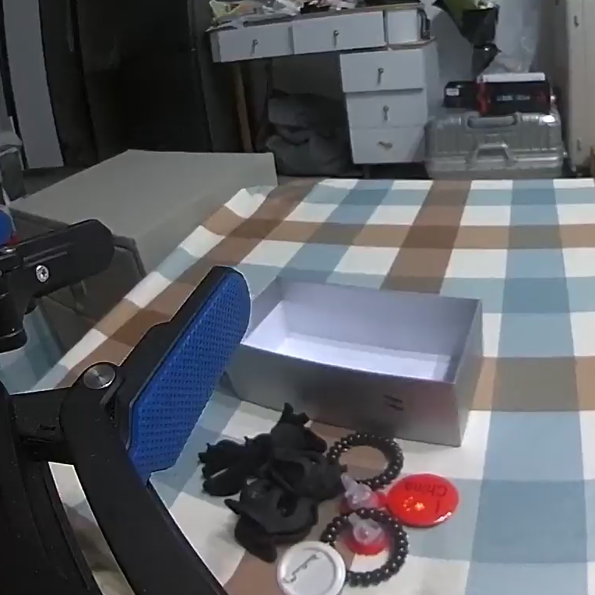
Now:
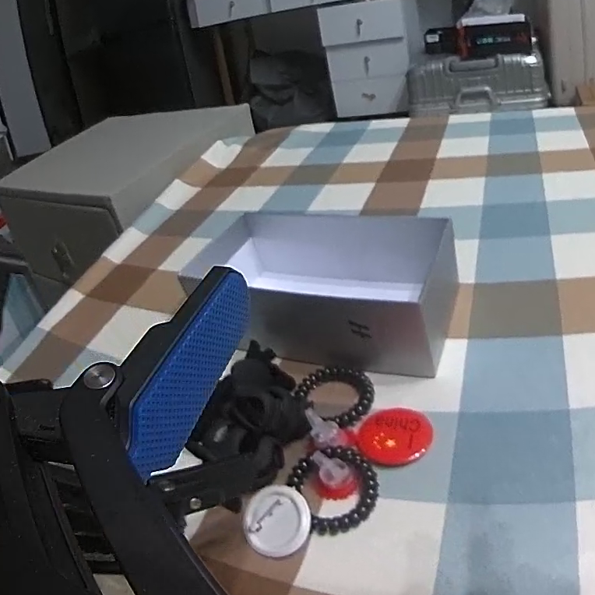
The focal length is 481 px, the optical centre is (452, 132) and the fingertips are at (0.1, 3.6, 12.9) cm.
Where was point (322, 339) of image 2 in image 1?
[355, 407]
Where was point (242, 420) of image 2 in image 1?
[280, 480]
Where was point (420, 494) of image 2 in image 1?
[446, 552]
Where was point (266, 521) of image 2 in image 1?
[301, 573]
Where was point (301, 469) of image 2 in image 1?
[335, 527]
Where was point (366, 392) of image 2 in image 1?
[396, 458]
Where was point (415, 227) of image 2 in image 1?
[445, 306]
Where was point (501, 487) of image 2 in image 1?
[519, 549]
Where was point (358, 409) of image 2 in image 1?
[389, 473]
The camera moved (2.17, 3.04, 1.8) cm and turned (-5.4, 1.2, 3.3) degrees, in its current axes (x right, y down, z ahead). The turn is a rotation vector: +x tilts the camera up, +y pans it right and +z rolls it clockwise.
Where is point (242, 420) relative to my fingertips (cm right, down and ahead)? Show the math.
Match in image 1: (280, 480)
Lens distortion: too large to triangulate
Depth by eye ≈ 20.5 cm
Right of the camera ≈ -11.2 cm
Down from the camera ≈ 15.3 cm
Offset = (right, down, depth) - fingertips = (-11.2, 15.3, 20.5) - (0.1, 3.6, 12.9) = (-11.3, 11.7, 7.6) cm
If I closed now, would that point be between the fingertips? no
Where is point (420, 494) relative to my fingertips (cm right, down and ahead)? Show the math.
Match in image 1: (446, 552)
Lens distortion: too large to triangulate
Depth by eye ≈ 19.5 cm
Right of the camera ≈ -1.6 cm
Down from the camera ≈ 18.5 cm
Offset = (right, down, depth) - fingertips = (-1.6, 18.5, 19.5) - (0.1, 3.6, 12.9) = (-1.7, 14.9, 6.6) cm
If I closed now, would that point be between the fingertips? no
